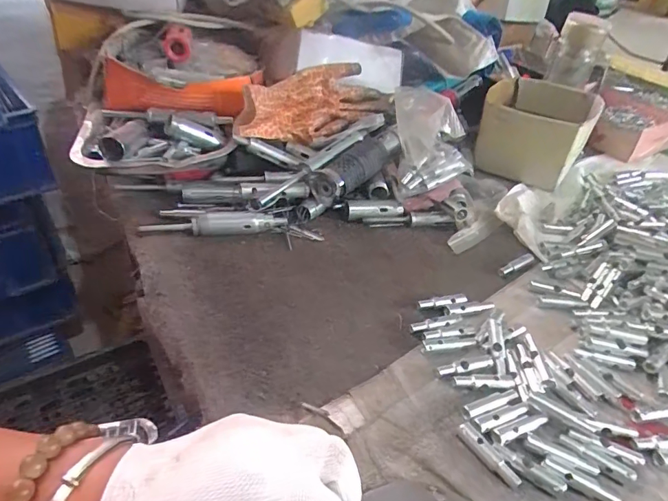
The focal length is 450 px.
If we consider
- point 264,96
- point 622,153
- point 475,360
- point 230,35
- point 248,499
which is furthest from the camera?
point 622,153

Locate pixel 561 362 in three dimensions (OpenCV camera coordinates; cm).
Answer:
(20.0, 9.8, 39.4)

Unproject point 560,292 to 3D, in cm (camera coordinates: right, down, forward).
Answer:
(23.7, 4.3, 46.8)

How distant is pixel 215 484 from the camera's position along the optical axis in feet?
0.75

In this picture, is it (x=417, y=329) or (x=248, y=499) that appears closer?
(x=248, y=499)

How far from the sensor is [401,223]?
0.54m

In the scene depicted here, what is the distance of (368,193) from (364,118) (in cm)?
9.7

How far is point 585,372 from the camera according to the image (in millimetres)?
391

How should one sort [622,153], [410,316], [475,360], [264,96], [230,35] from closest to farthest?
[475,360] < [410,316] < [264,96] < [230,35] < [622,153]

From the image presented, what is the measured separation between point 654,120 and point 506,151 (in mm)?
367

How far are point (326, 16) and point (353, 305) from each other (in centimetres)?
41.4

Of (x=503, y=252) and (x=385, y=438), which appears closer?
(x=385, y=438)

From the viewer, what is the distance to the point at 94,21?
66.3 cm

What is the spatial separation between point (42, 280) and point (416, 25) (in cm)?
76.2

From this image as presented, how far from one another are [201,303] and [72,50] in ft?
1.67

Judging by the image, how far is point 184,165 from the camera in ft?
1.71

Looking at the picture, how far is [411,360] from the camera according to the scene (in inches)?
15.28

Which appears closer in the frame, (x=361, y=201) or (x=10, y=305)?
(x=361, y=201)

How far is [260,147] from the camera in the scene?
1.750ft

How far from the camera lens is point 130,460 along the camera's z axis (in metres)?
0.25

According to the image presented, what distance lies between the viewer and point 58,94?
103.2 cm

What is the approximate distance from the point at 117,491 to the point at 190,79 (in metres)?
0.45

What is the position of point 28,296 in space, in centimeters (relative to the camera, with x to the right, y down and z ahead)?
(-55.5, 8.3, 81.3)
